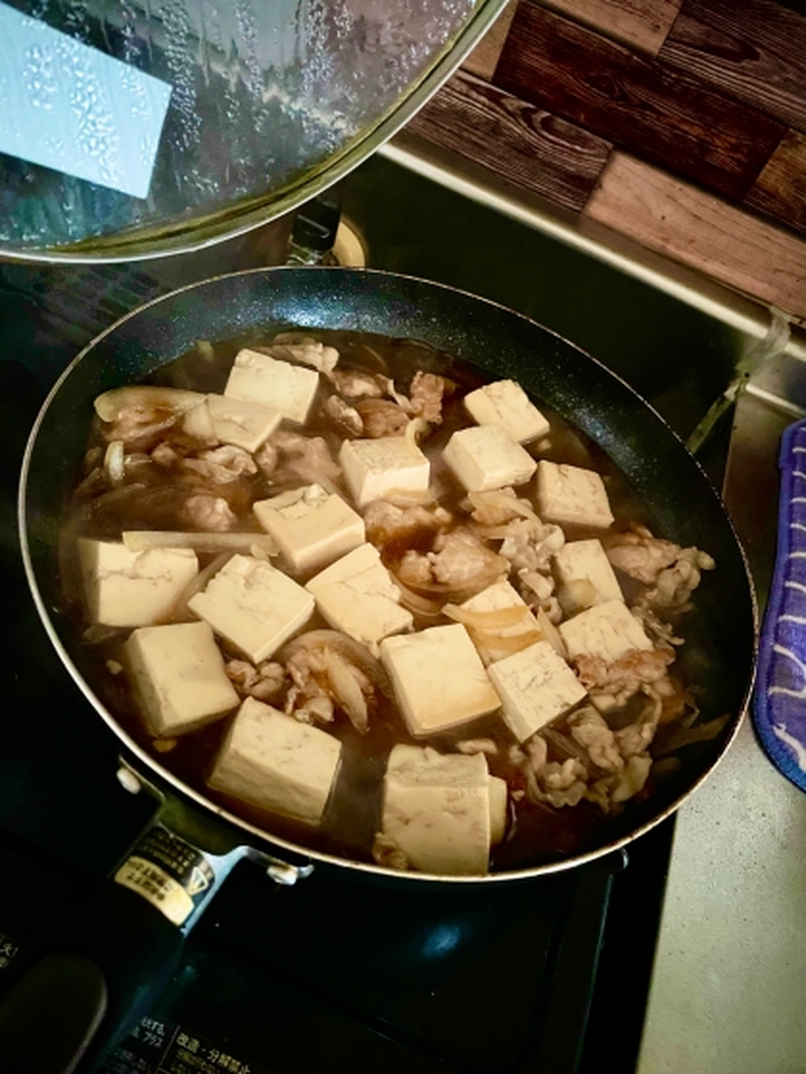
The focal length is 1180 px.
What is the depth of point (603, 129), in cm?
44.9
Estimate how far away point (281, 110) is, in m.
0.33
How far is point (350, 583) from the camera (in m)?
0.40
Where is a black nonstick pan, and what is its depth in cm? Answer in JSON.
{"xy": [486, 350], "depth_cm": 47.7}
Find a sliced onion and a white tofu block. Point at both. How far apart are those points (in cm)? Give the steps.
Sliced onion: at (200, 541), depth ≈ 40.2 cm
White tofu block: at (438, 810), depth ≈ 35.1 cm
Gap across the image ≈ 11.2 cm
Depth gap = 40.2 − 35.1 = 5.1 cm
Total distance = √(gap across the image² + depth gap²) = √(11.2² + 5.1²) = 12.3 cm
